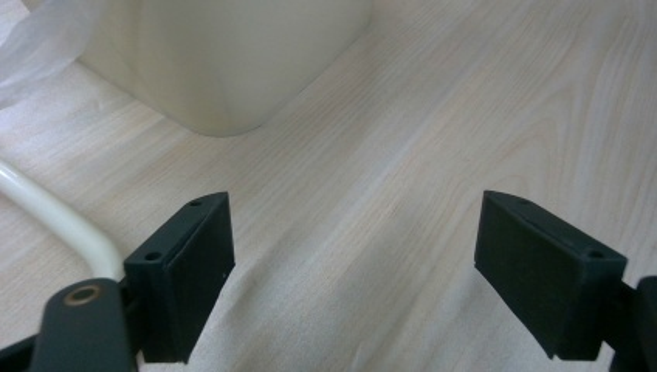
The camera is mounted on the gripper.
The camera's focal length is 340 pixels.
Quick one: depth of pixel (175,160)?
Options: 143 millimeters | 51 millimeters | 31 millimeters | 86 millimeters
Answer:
143 millimeters
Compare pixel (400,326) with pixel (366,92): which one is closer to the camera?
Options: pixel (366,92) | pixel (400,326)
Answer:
pixel (400,326)
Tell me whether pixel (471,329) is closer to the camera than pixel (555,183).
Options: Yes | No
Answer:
Yes
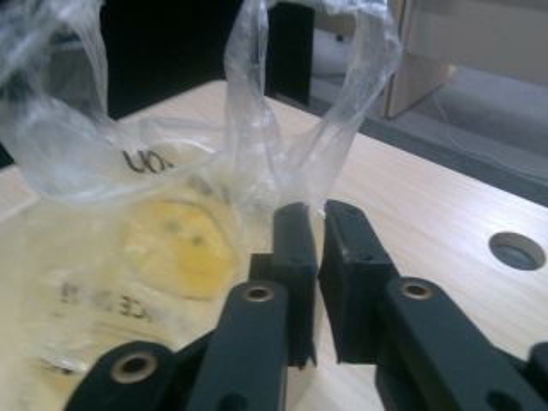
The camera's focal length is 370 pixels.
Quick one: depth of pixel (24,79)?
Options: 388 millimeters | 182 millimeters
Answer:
182 millimeters
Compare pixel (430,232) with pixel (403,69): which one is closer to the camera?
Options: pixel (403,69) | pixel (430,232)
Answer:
pixel (430,232)
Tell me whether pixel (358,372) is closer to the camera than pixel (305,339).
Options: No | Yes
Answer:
No
